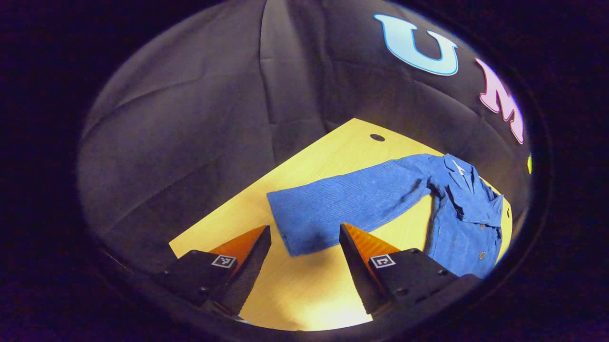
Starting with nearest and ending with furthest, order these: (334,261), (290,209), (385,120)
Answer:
(334,261) < (290,209) < (385,120)

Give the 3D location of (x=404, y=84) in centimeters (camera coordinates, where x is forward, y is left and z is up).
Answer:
(34.6, -35.0, 35.7)

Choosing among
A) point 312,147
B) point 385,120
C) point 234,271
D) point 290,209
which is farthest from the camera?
point 385,120

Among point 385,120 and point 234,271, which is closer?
point 234,271

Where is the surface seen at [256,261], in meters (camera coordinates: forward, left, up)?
(0.093, 0.035, -0.074)

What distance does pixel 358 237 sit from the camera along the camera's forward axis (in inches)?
4.40

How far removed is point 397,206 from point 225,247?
0.839 ft

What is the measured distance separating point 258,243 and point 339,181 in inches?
7.67

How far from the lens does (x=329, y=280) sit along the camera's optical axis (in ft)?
0.453

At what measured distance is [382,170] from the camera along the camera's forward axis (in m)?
0.290

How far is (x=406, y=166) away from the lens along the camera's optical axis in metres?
0.298

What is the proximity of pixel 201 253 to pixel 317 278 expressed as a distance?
0.138 m

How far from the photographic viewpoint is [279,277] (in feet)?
0.467

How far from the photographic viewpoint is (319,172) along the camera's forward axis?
283mm

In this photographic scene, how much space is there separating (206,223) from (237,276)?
0.598 feet

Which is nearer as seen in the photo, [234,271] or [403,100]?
[234,271]

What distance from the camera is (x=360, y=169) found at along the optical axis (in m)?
0.296

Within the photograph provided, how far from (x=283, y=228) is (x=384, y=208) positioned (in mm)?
164

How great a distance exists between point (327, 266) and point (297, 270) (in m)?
0.038

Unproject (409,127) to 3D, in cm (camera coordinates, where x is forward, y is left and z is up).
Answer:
(44.9, -40.5, 20.9)

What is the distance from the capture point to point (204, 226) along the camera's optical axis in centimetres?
19.1

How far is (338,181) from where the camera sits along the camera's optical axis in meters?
0.266

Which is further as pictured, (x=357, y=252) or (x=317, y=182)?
(x=317, y=182)
